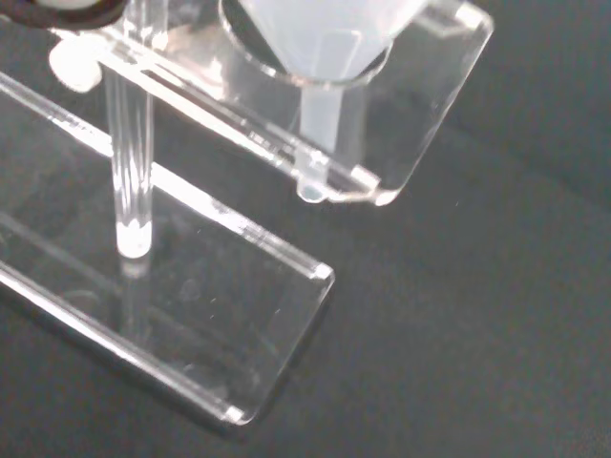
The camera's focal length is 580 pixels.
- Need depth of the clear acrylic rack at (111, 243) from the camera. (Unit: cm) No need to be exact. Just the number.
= 31
